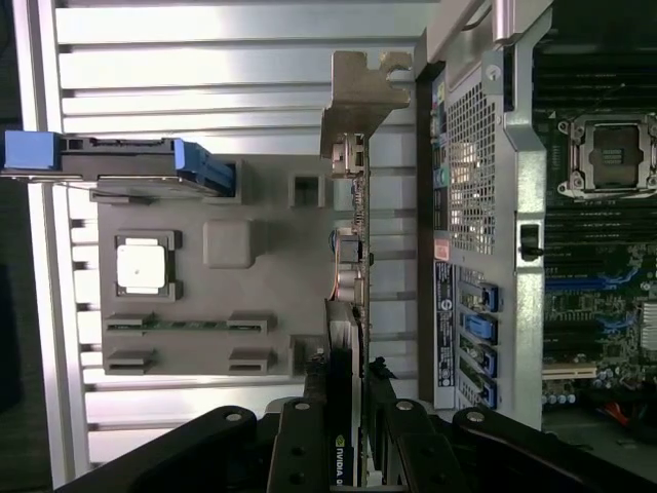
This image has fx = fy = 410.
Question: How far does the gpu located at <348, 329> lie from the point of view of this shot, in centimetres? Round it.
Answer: 14 cm

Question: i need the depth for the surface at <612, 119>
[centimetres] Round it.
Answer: 36 cm

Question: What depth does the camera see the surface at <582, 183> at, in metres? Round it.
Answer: 0.36 m

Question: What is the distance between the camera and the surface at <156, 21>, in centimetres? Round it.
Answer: 37 cm

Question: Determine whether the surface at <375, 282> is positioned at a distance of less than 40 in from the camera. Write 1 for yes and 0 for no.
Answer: 1

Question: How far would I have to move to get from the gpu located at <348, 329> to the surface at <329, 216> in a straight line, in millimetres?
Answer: 247 mm

